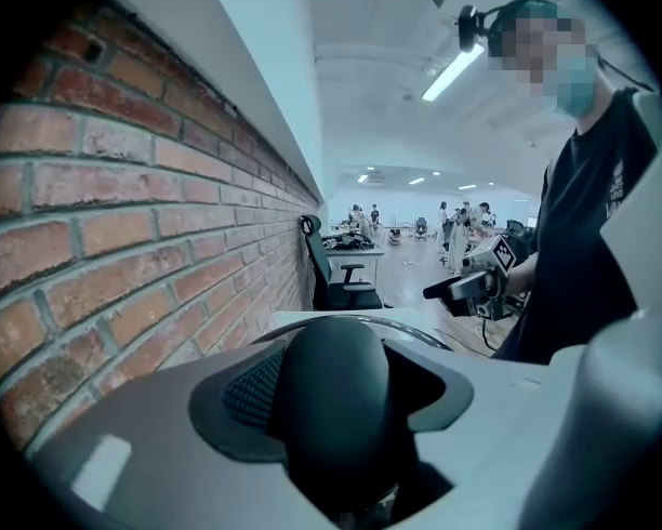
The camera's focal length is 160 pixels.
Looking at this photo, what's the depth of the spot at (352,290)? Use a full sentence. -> Measured from the camera, the spot at (352,290) is 124.2 centimeters away.
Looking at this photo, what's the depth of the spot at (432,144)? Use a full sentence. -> Measured from the camera, the spot at (432,144) is 211.1 centimeters away.
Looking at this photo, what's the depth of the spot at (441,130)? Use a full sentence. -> Measured from the camera, the spot at (441,130) is 191.8 centimeters away.
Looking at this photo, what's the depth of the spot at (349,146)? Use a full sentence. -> Measured from the camera, the spot at (349,146) is 232.8 centimeters away.
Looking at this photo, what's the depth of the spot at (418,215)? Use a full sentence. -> Measured from the camera, the spot at (418,215) is 443.4 centimeters away.
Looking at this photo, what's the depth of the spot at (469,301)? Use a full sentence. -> Measured from the camera, the spot at (469,301) is 27.4 centimeters away.
